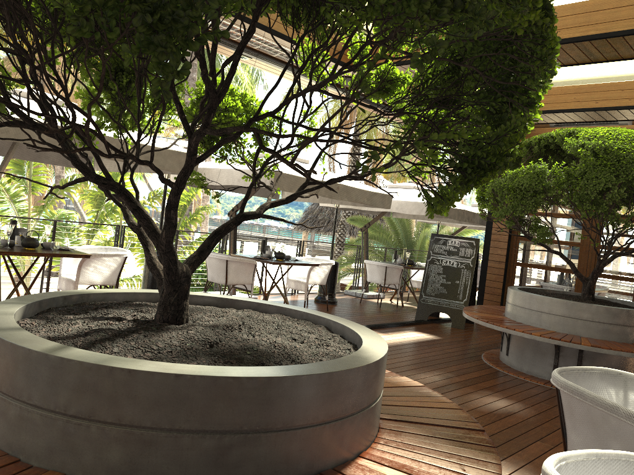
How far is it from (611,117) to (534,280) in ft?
11.9

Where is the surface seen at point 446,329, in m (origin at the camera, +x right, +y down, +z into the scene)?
(1.89, 1.51, 8.04)

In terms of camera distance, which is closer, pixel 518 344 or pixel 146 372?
pixel 146 372

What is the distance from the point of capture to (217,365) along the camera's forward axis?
181 cm

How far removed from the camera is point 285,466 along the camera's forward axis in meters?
1.68

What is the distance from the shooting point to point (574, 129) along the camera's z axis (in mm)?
5599

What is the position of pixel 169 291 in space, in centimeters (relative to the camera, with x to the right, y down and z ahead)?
(-59, 26, 222)

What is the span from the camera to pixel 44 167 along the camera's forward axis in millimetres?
12186

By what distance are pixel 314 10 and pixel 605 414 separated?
7.22ft

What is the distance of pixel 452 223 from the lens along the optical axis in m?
12.2

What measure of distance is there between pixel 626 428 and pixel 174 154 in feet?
14.2

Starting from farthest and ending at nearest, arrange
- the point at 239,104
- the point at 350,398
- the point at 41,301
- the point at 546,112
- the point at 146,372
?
the point at 546,112 → the point at 239,104 → the point at 41,301 → the point at 350,398 → the point at 146,372

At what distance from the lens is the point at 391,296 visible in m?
11.5

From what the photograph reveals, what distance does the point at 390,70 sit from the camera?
10.0 feet

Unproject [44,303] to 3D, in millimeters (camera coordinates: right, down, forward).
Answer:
(-1200, 339, 2416)

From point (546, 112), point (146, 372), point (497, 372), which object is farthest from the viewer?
point (546, 112)

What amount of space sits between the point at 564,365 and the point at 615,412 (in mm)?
3671

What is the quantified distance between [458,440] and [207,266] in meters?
5.43

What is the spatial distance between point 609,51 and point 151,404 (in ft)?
14.6

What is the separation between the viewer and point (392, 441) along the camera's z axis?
82.6 inches

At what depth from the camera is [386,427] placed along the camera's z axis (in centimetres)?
225

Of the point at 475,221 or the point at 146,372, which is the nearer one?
the point at 146,372

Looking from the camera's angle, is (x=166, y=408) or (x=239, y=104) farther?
(x=239, y=104)
